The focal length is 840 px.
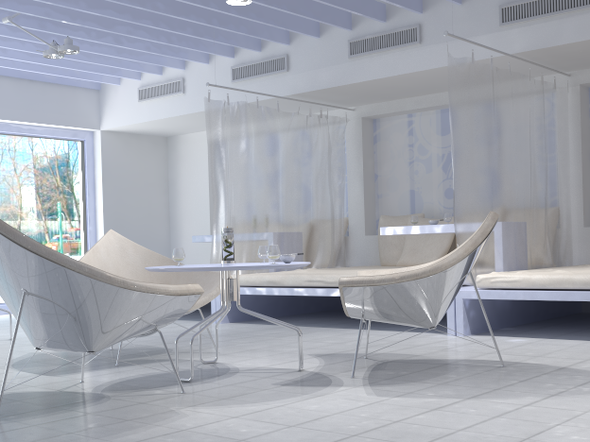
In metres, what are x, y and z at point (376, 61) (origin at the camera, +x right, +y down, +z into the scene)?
(0.68, -1.33, 7.09)

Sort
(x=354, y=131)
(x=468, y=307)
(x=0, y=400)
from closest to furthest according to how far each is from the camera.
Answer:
1. (x=0, y=400)
2. (x=468, y=307)
3. (x=354, y=131)

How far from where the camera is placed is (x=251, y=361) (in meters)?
4.52

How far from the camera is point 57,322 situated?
3338mm

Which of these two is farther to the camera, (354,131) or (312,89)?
(354,131)

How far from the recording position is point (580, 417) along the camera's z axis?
2858 millimetres

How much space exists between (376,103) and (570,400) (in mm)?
5455

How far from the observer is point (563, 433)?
2642mm

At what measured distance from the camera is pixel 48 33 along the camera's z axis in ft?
24.2

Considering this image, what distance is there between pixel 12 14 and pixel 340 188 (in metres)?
3.38

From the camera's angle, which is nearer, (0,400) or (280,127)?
(0,400)

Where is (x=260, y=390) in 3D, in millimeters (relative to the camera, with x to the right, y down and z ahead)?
(-149, 731, 3583)

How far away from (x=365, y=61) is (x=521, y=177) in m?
1.73

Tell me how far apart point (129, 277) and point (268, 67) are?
3.34 m

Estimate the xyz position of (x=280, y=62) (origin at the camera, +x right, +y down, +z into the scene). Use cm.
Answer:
(-14, -145, 775)

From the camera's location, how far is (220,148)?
22.9 feet

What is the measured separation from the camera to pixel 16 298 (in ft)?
11.1

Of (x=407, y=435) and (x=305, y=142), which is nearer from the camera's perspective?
(x=407, y=435)

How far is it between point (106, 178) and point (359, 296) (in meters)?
6.28

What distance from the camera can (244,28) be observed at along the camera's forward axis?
7243 millimetres

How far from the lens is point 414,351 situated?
4723 millimetres

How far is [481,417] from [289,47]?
211 inches

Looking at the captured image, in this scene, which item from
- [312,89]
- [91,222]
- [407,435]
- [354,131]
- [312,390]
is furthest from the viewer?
[91,222]
